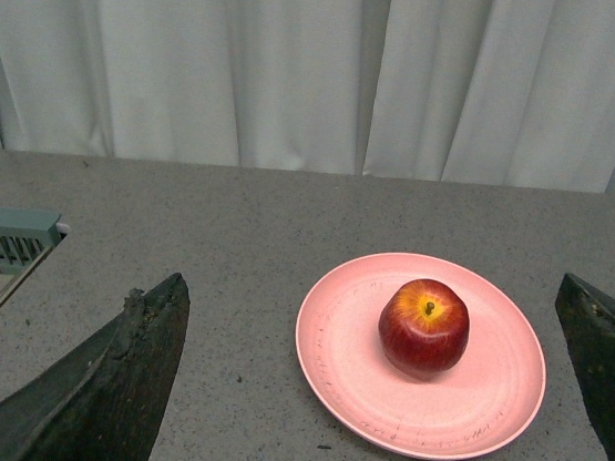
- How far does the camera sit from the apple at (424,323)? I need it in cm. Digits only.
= 37.0
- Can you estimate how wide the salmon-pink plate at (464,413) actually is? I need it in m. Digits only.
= 0.224
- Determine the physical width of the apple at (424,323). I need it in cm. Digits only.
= 7.5
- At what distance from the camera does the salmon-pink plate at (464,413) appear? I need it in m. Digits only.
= 0.373
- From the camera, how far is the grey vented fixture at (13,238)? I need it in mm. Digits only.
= 580
